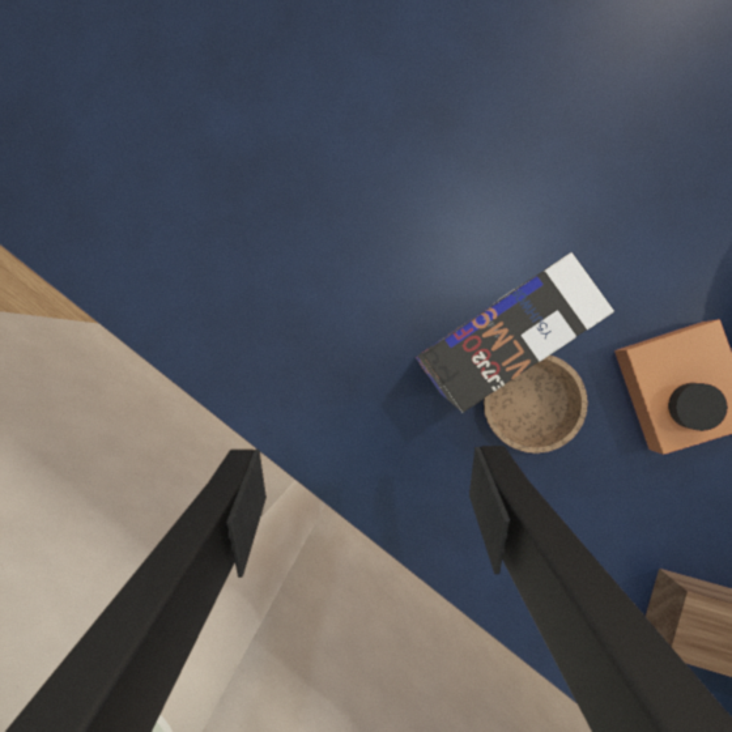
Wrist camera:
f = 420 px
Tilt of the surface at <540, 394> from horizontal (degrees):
0°
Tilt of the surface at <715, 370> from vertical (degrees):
90°
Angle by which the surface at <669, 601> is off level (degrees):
90°
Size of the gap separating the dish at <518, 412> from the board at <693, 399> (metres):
0.04 m
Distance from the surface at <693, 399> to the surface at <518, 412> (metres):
0.11 m
